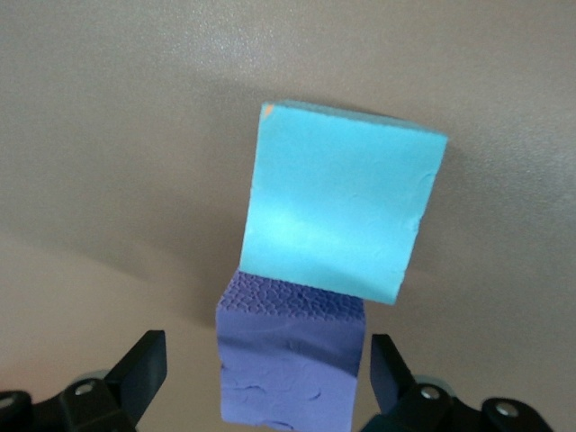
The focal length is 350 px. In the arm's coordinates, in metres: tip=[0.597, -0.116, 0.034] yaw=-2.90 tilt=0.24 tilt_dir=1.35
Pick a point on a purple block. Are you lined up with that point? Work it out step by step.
Purple block: at (291, 337)
Going straight down, the gripper lands at: (268, 351)
Gap right in the picture ≈ 0.013 m
Gap up in the picture ≈ 0.022 m
Picture right, in the arm's axes = (cos(yaw), sin(yaw)) = (cos(-2.90), sin(-2.90)) = (-0.971, -0.239)
Picture up, in the arm's axes = (-sin(yaw), cos(yaw)) = (0.239, -0.971)
Move = gap right * picture right + gap up * picture up = 0.013 * (-0.971, -0.239) + 0.022 * (0.239, -0.971) = (-0.007, -0.024) m
Target = tip + move = (0.597, -0.116) + (-0.007, -0.024) = (0.590, -0.140) m
Length of the move = sqrt((-0.007)^2 + (-0.024)^2) = 0.025 m
Lined up (within 0.02 m)? 0.025 >= 0.02, so no
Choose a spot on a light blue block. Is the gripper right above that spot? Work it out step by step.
Light blue block: at (343, 180)
Going straight down, the gripper lands at: (268, 351)
Gap right in the picture ≈ 0.031 m
Gap up in the picture ≈ 0.086 m
Picture right, in the arm's axes = (cos(yaw), sin(yaw)) = (cos(-2.90), sin(-2.90)) = (-0.971, -0.239)
Picture up, in the arm's axes = (-sin(yaw), cos(yaw)) = (0.239, -0.971)
Move = gap right * picture right + gap up * picture up = 0.031 * (-0.971, -0.239) + 0.086 * (0.239, -0.971) = (-0.010, -0.091) m
Target = tip + move = (0.597, -0.116) + (-0.010, -0.091) = (0.587, -0.207) m
Length of the move = sqrt((-0.010)^2 + (-0.091)^2) = 0.092 m
Lined up (within 0.02 m)? 0.092 >= 0.02, so no
